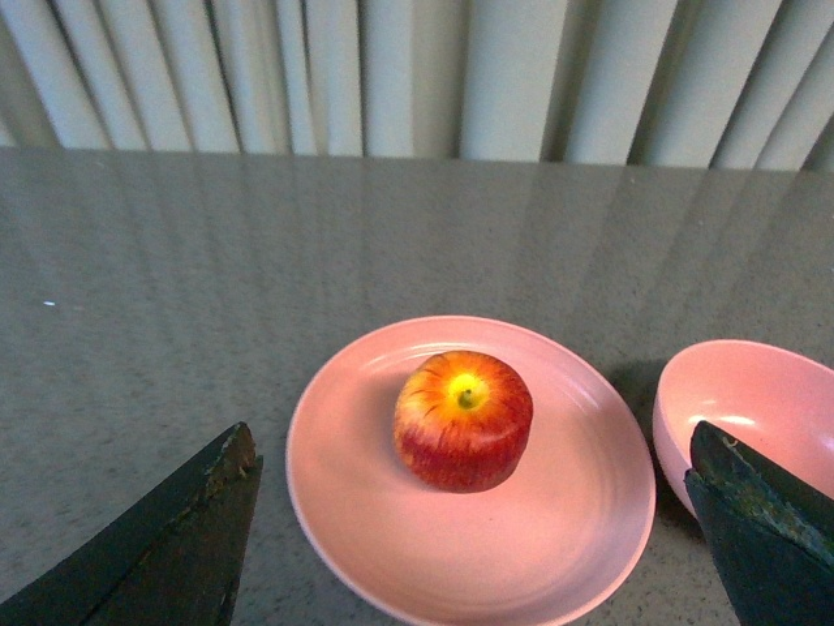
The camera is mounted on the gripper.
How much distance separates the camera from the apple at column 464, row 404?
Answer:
9.8in
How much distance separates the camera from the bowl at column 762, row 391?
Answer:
12.5in
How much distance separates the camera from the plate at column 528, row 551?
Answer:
10.3in
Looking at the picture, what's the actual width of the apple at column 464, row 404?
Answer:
2.6in
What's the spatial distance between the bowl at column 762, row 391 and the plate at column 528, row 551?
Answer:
7.1in
